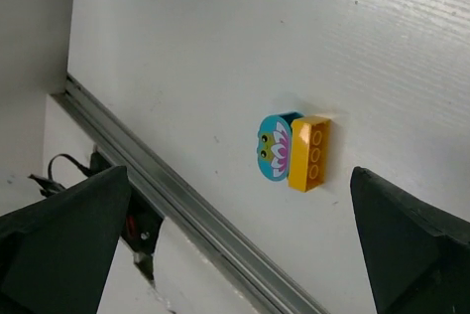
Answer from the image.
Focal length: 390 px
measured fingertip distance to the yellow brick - 7.8 inches
